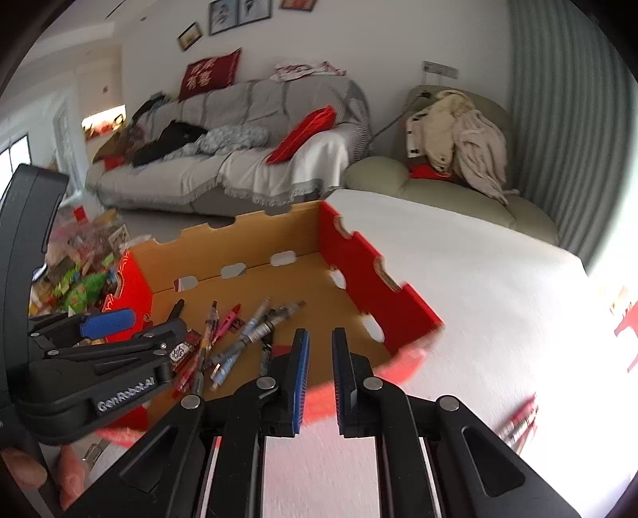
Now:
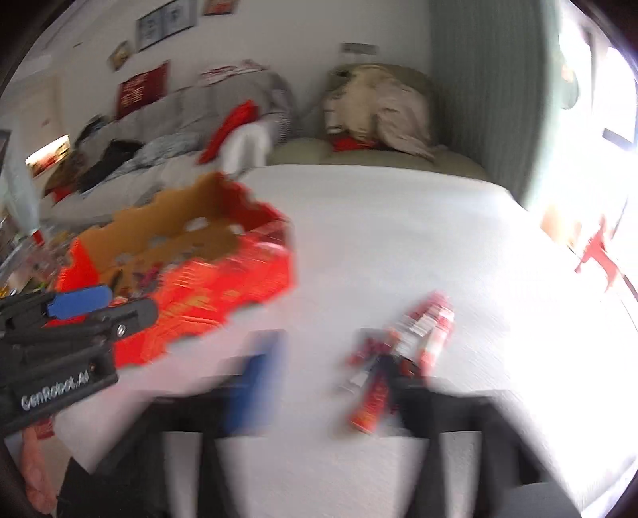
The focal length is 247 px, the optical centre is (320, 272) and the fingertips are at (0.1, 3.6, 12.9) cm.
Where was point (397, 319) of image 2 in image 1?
[502, 425]
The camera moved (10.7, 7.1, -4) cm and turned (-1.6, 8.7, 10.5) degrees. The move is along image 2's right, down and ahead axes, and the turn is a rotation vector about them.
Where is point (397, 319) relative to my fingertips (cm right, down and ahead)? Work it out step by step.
Same point in image 1: (502, 425)
Lens distortion: too large to triangulate
Estimated depth ≈ 24.8 cm
Right of the camera ≈ 8.1 cm
Down from the camera ≈ 5.0 cm
Offset = (right, down, depth) - fingertips = (8.1, 5.0, 24.8) - (0.1, 3.6, 12.9) = (8.0, 1.4, 11.9) cm
Between the fingers? no
